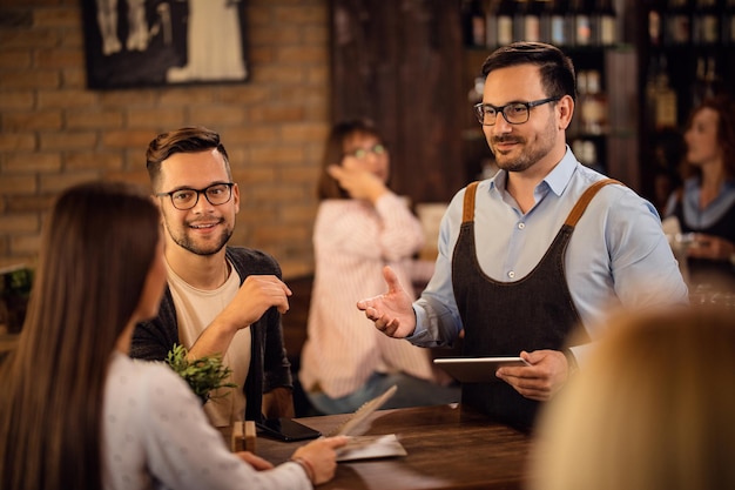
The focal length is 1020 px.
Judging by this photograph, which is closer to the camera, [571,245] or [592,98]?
[571,245]

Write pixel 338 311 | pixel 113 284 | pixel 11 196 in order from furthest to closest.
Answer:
pixel 11 196 > pixel 338 311 > pixel 113 284

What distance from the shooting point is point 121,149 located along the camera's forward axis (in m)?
5.47

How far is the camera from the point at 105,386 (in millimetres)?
1617

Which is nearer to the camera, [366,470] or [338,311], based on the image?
[366,470]

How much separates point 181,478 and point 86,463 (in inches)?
6.1

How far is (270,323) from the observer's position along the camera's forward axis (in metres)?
2.78

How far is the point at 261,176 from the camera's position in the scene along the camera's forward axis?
18.6ft

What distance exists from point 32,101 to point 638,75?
3.48 meters

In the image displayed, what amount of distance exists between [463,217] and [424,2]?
10.6 feet

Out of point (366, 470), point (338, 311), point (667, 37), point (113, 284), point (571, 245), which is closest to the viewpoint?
point (113, 284)

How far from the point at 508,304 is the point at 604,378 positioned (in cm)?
140

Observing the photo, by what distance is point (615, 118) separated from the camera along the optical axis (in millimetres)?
6102

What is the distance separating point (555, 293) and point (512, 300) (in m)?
0.12

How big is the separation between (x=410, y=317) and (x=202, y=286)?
543 mm

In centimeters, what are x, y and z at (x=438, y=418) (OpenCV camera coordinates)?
(17, 42, 246)

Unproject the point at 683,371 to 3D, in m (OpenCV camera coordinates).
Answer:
(0.35, 0.14, 1.14)

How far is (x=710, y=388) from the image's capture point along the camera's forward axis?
3.73ft

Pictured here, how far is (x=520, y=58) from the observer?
265 centimetres

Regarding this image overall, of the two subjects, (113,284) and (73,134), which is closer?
(113,284)

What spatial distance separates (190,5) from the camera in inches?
213

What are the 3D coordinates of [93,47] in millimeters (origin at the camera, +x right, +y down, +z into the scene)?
(-1434, -1032, 5344)

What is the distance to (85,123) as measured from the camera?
543 centimetres
